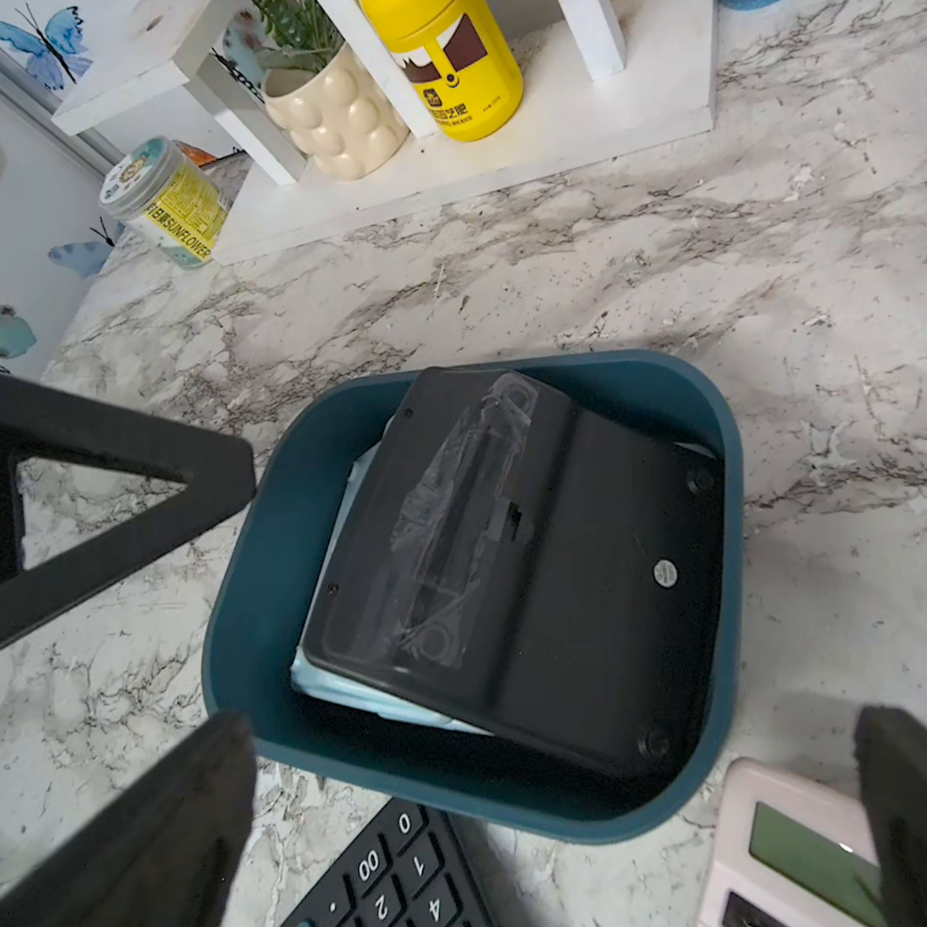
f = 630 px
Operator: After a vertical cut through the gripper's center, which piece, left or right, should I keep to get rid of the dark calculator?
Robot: Right.
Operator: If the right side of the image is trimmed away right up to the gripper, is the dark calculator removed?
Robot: No.
